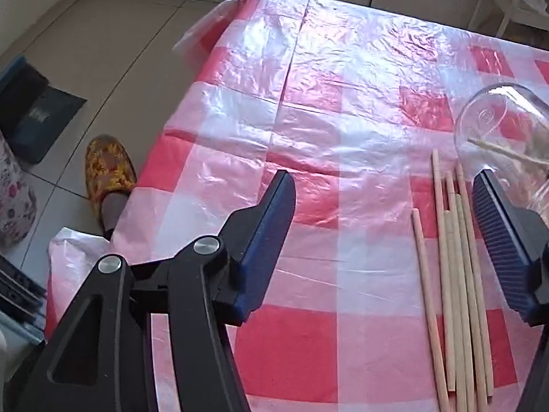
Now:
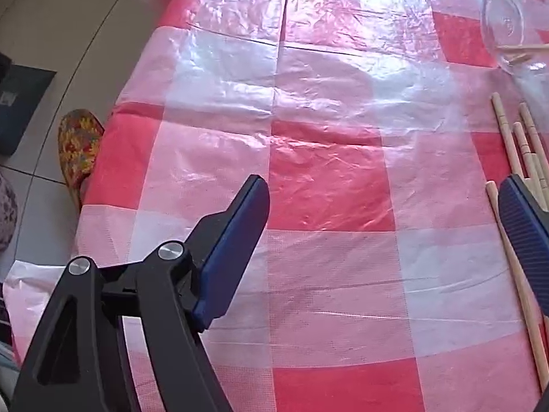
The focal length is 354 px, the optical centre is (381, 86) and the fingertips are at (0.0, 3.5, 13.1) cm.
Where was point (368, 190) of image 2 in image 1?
[324, 202]
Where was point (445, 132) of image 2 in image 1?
[388, 173]
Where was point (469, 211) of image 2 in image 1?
[396, 226]
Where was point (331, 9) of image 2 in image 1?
[320, 81]
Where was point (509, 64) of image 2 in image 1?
[456, 131]
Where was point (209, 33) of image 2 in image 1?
[231, 90]
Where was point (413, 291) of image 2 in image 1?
[344, 270]
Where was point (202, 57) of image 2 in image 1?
[225, 106]
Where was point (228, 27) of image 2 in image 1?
[244, 87]
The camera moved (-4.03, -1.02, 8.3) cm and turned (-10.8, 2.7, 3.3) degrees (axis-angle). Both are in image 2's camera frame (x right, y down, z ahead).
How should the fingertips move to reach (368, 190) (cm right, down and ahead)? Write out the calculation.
Match in image 1: (324, 202)
Lens distortion: too large to triangulate
Depth by eye ≈ 15.7 cm
Right of the camera = (x - centre x) · depth / focal length = (368 - 381) · 15.7 / 354 = -0.6 cm
Down from the camera = (y - centre y) · depth / focal length = (190 - 86) · 15.7 / 354 = 4.6 cm
Offset = (right, down, depth) - fingertips = (-0.6, 4.6, 15.7) - (0.0, 3.5, 13.1) = (-0.6, 1.1, 2.6) cm
Would the fingertips close on that exact spot? no
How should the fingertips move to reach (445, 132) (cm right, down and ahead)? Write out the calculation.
Match in image 1: (388, 173)
Lens distortion: small
Without the rotation = (388, 173) rotated by (10.8, -2.7, -3.3) degrees = (374, 105)
Parallax in x = 374 - 445 = -71 px
Pixels from centre = 374 - 381 = -7 px
Depth = (focal length · move right - pixels from centre · move ahead) / parallax = (354 · (-4.03) - (-7) · 8.3) / (-71) = (-1426.62 - (-58.1)) / (-71) = -1368.52 / (-71) = 19.3 cm
Right of the camera = (x - centre x) · depth / focal length = (445 - 381) · 19.3 / 354 = 3.5 cm
Down from the camera = (y - centre y) · depth / focal length = (132 - 86) · 19.3 / 354 = 2.5 cm
Offset = (right, down, depth) - fingertips = (3.5, 2.5, 19.3) - (0.0, 3.5, 13.1) = (3.5, -1.0, 6.2) cm
Would the fingertips close on that exact spot? no
